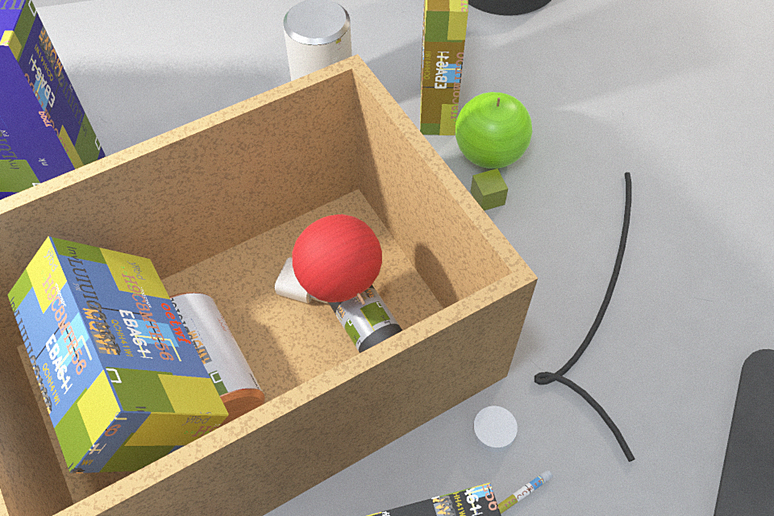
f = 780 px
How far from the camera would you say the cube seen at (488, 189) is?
about 767 mm
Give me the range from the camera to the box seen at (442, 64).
about 753 mm
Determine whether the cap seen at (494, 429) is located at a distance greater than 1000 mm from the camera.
no
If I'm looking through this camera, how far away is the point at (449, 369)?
about 594 mm
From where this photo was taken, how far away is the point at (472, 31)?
about 928 mm
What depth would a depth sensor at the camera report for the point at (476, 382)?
about 656 mm
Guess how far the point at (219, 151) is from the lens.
about 648 mm
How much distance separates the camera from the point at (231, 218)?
about 725 mm
